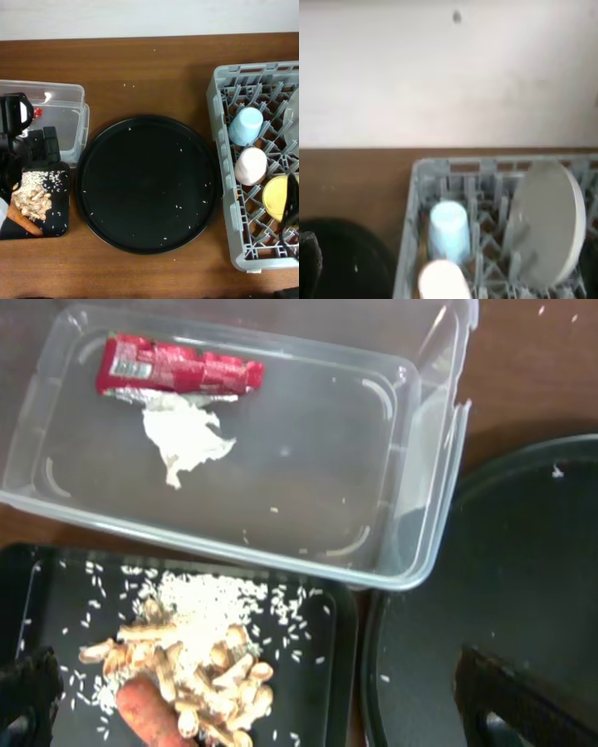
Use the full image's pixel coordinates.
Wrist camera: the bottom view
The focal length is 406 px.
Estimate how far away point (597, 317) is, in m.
0.334
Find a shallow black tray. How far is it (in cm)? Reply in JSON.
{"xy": [24, 598], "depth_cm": 33.0}
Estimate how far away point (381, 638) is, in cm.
30.5
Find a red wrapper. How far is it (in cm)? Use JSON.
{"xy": [182, 372], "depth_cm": 33.9}
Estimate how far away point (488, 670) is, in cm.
8.2
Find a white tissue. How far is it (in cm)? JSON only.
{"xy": [183, 433], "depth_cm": 29.9}
